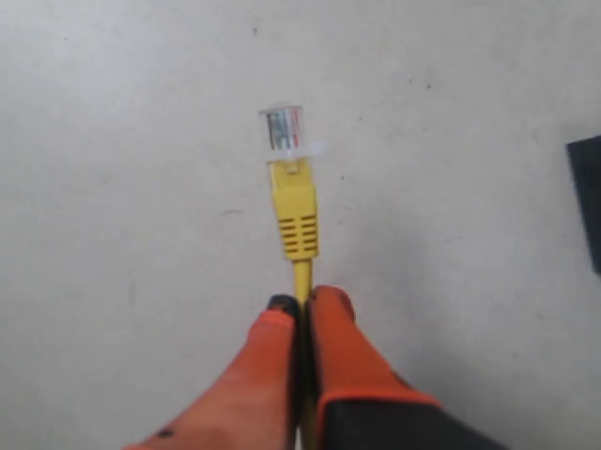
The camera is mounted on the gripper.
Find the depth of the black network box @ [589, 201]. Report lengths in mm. It's about 171 millimetres away.
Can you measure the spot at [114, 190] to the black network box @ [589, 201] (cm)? Approximately 17.7 centimetres.
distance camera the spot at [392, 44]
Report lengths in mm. Somewhere near 174 millimetres.
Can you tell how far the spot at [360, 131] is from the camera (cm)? Maybe 17.6 centimetres.
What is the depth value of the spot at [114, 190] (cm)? Maybe 17.8 centimetres.
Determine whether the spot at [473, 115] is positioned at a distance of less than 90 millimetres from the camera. no
